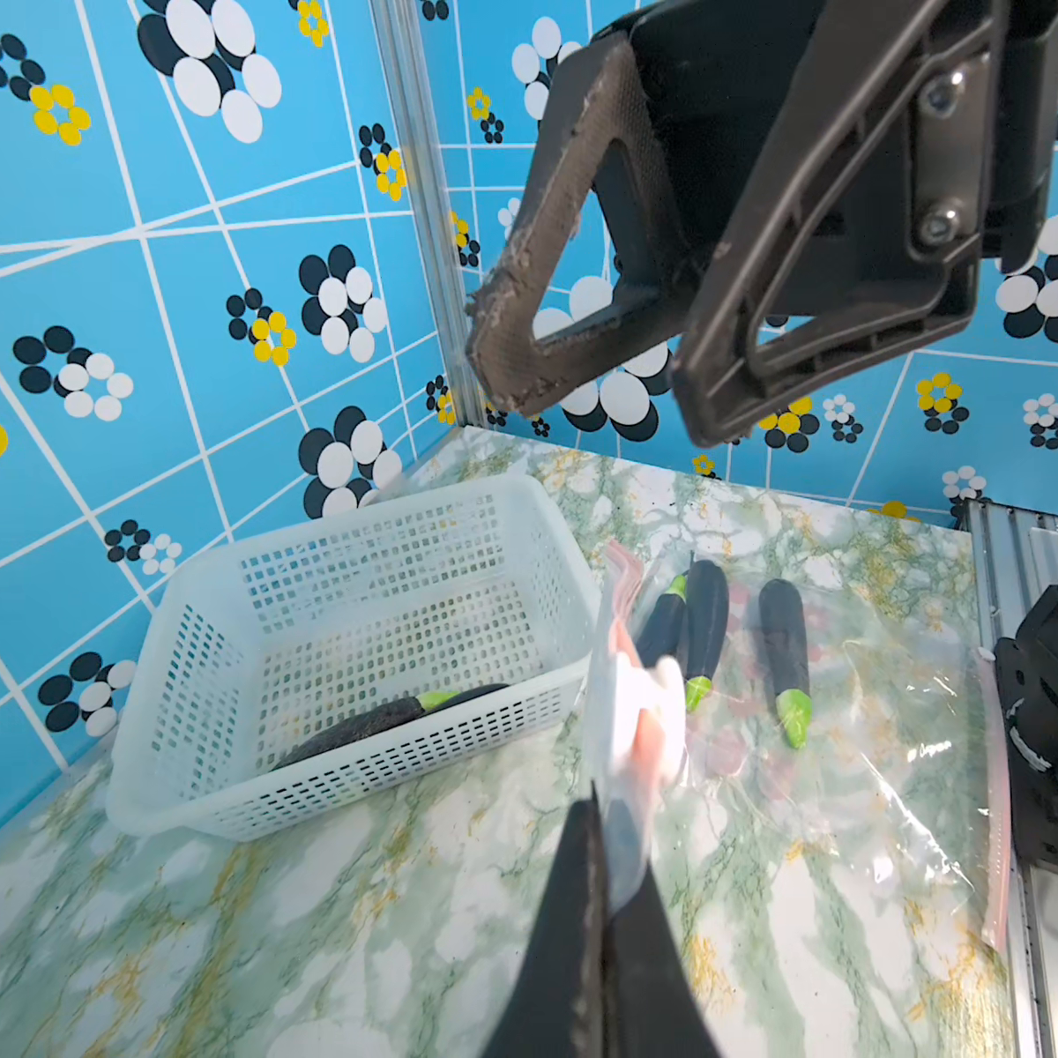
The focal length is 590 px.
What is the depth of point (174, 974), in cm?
39.6
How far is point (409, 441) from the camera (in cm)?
90.1
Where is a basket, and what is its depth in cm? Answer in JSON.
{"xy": [376, 550], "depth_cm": 61.8}
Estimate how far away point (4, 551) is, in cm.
46.9
